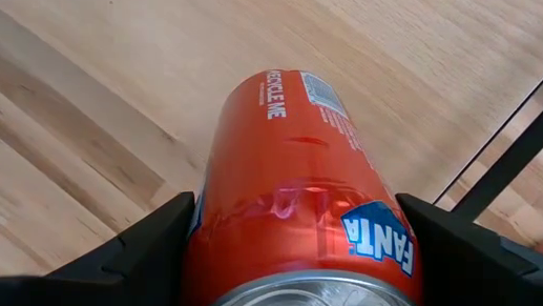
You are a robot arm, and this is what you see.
**Which has the larger distance to the camera, the surface at (238, 242) or the surface at (517, 89)?**
That would be the surface at (517, 89).

**Estimate the distance that separates the surface at (158, 52) and the orange can near (296, 223). No need to be exact.**
roughly 0.16 meters

**How far is the surface at (155, 153) from where the picture was taken? No need to be exact.**
Somewhere near 0.36 meters.

**What is the distance between the camera and the surface at (408, 139)? No need to be exact.**
Roughly 0.18 meters.

**How far away from the viewer does the orange can near (296, 223) sit? No need to be exact.**
It's roughly 0.07 meters from the lens.

